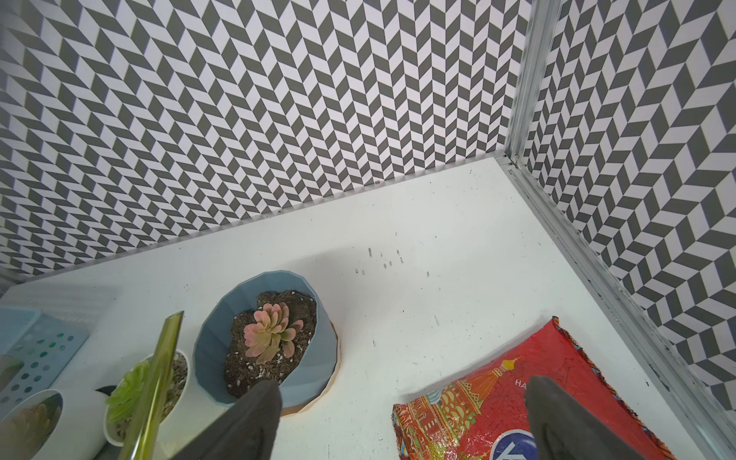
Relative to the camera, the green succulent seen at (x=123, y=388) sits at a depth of 10.6 inches.
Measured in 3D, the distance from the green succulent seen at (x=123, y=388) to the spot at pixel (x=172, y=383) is 1.6 inches.
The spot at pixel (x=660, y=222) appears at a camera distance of 13.0 inches.
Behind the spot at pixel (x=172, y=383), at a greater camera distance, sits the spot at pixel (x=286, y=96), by 5.8 inches.
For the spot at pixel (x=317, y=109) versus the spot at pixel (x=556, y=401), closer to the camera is the spot at pixel (x=556, y=401).
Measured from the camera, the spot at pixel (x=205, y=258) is 20.2 inches away.
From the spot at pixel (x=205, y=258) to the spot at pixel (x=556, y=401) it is 23.6 inches.
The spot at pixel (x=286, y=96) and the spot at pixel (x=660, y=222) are 22.6 inches apart.
